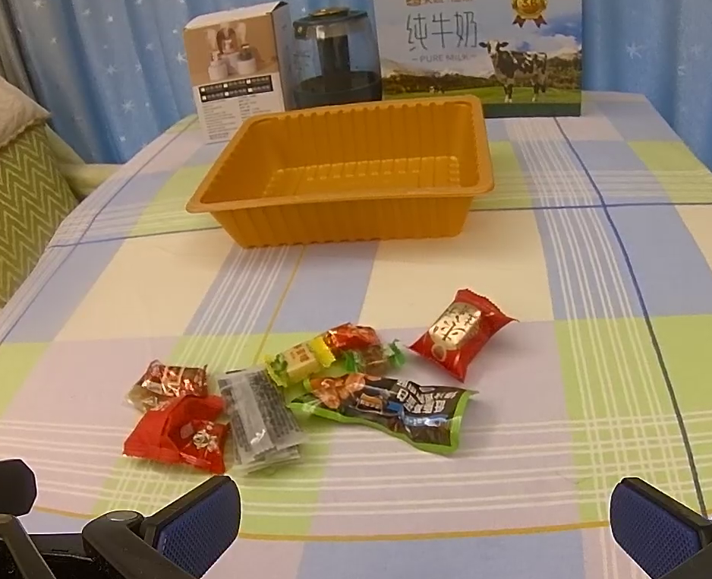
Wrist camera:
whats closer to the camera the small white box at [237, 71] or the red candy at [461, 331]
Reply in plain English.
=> That's the red candy.
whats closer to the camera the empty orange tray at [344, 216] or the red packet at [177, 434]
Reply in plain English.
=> That's the red packet.
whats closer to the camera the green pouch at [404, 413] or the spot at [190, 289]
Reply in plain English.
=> That's the green pouch at [404, 413].
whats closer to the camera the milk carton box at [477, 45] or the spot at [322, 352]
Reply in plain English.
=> That's the spot at [322, 352].
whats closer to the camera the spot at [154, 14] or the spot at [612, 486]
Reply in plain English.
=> That's the spot at [612, 486].
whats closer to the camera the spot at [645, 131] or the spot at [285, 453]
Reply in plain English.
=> That's the spot at [285, 453].
